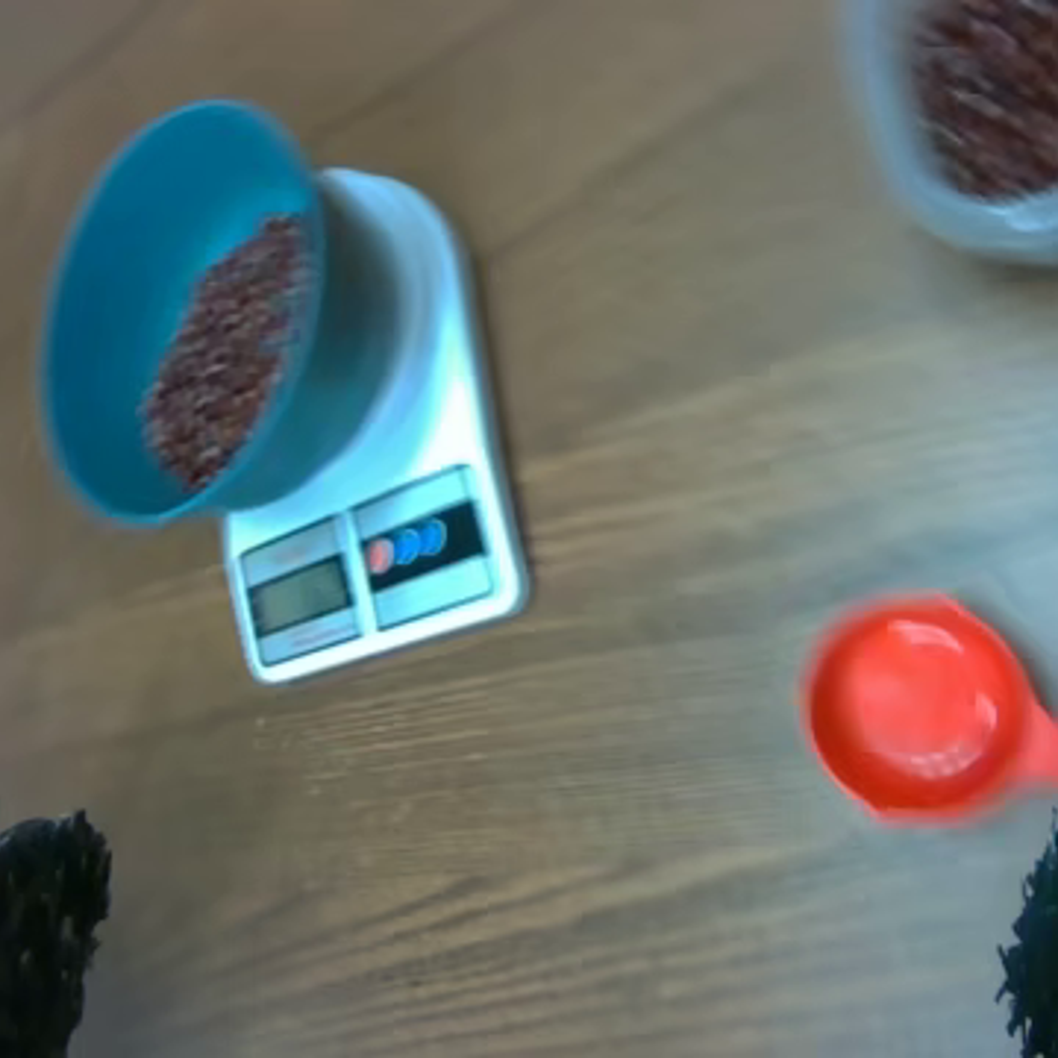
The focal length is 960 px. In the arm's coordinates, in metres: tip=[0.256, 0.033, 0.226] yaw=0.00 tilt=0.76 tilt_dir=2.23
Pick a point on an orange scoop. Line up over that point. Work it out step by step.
Orange scoop: at (938, 736)
Where the gripper would land: (946, 736)
Offset right in the image ≈ -0.002 m
Offset up in the image ≈ 0.000 m
Image right, in the arm's axes = (cos(yaw), sin(yaw)) = (cos(0.00), sin(0.00)) = (1.000, 0.000)
Image up, in the arm's axes = (-sin(yaw), cos(yaw)) = (0.000, 1.000)
Move = offset right × image right + offset up × image up = -0.002 × (1.000, 0.000) + 0.000 × (0.000, 1.000) = (-0.002, 0.000) m
New position = tip + move = (0.256, 0.033) + (-0.002, 0.000) = (0.254, 0.033) m
Length of the move = √((-0.002)² + 0.000²) = 0.002 m
Lined up already (within 0.02 m)? 0.002 < 0.02, so yes
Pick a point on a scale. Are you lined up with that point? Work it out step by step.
Scale: at (377, 562)
Where the gripper would land: (946, 736)
Offset right in the image ≈ -0.228 m
Offset up in the image ≈ 0.064 m
Image right, in the arm's axes = (cos(yaw), sin(yaw)) = (cos(0.00), sin(0.00)) = (1.000, 0.000)
Image up, in the arm's axes = (-sin(yaw), cos(yaw)) = (0.000, 1.000)
Move = offset right × image right + offset up × image up = -0.228 × (1.000, 0.000) + 0.064 × (0.000, 1.000) = (-0.228, 0.064) m
New position = tip + move = (0.256, 0.033) + (-0.228, 0.064) = (0.028, 0.097) m
Length of the move = √((-0.228)² + 0.064²) = 0.237 m
Lined up (within 0.02 m)? 0.237 ≥ 0.02, so no
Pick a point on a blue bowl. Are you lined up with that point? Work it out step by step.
Blue bowl: at (207, 171)
Where the gripper would land: (946, 736)
Offset right in the image ≈ -0.280 m
Offset up in the image ≈ 0.229 m
Image right, in the arm's axes = (cos(yaw), sin(yaw)) = (cos(0.00), sin(0.00)) = (1.000, 0.000)
Image up, in the arm's axes = (-sin(yaw), cos(yaw)) = (0.000, 1.000)
Move = offset right × image right + offset up × image up = -0.280 × (1.000, 0.000) + 0.229 × (0.000, 1.000) = (-0.280, 0.229) m
New position = tip + move = (0.256, 0.033) + (-0.280, 0.229) = (-0.024, 0.262) m
Length of the move = √((-0.280)² + 0.229²) = 0.362 m
Lined up (within 0.02 m)? 0.362 ≥ 0.02, so no
